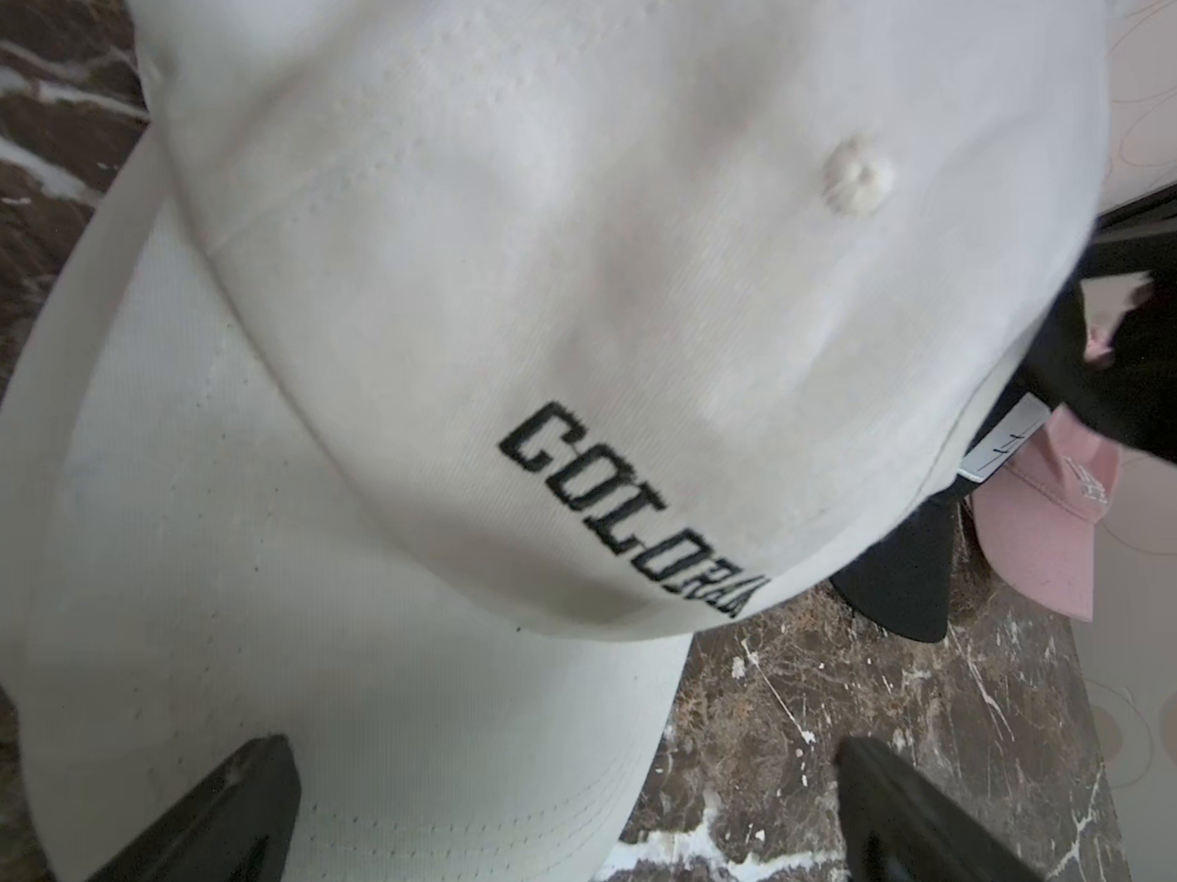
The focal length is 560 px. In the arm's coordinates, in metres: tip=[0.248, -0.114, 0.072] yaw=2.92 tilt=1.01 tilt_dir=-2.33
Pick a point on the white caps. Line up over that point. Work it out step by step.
White caps: at (548, 295)
Where the gripper would land: (403, 731)
Gap right in the image ≈ -0.024 m (measured parallel to the ground, though from here the point appears right of the landing spot)
Gap up in the image ≈ 0.062 m
Image right, in the arm's axes = (cos(yaw), sin(yaw)) = (cos(2.92), sin(2.92)) = (-0.976, 0.220)
Image up, in the arm's axes = (-sin(yaw), cos(yaw)) = (-0.220, -0.976)
Move = gap right × image right + gap up × image up = -0.024 × (-0.976, 0.220) + 0.062 × (-0.220, -0.976) = (0.010, -0.066) m
Target = tip + move = (0.248, -0.114) + (0.010, -0.066) = (0.258, -0.180) m
Distance to move = √(0.010² + (-0.066)²) = 0.067 m
Lined up to begin with (within 0.02 m)? 0.067 ≥ 0.02, so no
